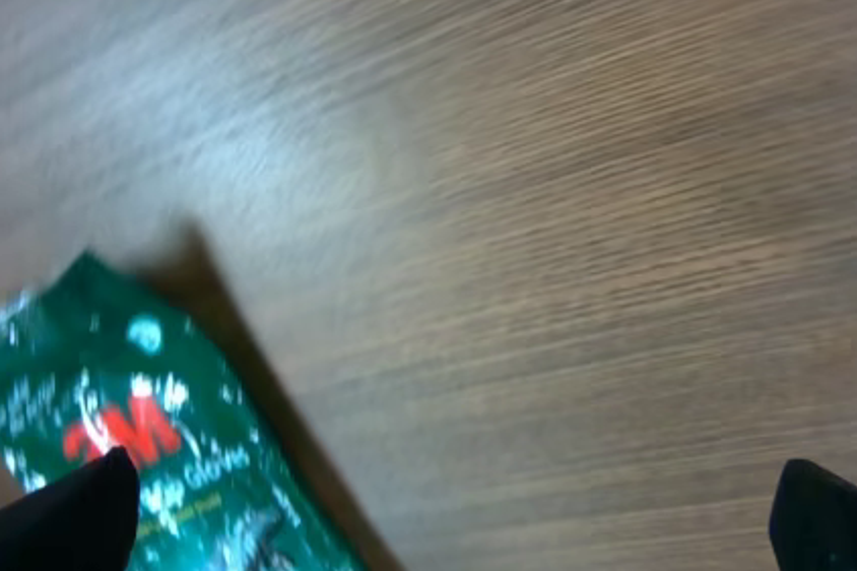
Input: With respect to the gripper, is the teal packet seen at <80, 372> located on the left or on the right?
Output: left
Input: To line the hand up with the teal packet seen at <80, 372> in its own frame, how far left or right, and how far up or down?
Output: 0.161 m to the left, 0.093 m down
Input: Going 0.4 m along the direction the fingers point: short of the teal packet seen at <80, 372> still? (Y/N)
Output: N
